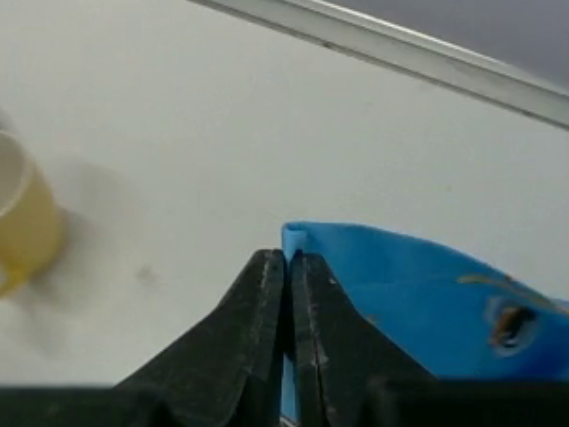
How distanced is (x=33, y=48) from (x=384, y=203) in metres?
0.357

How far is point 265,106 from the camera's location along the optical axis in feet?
2.066

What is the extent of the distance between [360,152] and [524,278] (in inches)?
6.31

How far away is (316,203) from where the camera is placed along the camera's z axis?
0.583 m

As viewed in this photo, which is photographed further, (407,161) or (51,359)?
(407,161)

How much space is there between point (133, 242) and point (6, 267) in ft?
0.322

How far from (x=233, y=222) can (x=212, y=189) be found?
3.5 cm

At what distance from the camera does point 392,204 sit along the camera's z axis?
57.8 centimetres

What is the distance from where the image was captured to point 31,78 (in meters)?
0.662

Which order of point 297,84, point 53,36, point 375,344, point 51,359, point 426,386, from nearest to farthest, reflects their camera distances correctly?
point 426,386
point 375,344
point 51,359
point 297,84
point 53,36

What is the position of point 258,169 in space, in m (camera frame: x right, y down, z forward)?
(-0.021, -0.036, 0.601)

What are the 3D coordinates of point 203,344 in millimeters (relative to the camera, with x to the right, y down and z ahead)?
(-10, 16, 94)

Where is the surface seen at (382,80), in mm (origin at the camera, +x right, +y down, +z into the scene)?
(85, -115, 635)

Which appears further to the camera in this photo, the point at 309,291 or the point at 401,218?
the point at 401,218

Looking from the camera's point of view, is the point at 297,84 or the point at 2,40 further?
the point at 2,40

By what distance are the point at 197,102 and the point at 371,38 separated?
0.545ft

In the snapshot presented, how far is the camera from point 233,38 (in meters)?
0.668

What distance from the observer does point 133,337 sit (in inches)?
21.38

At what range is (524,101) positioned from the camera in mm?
617

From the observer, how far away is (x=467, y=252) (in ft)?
1.820

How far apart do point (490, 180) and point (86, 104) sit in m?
0.347

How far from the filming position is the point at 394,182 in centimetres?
58.7

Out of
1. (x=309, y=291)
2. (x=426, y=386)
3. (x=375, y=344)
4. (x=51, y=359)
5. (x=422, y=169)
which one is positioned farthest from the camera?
(x=422, y=169)
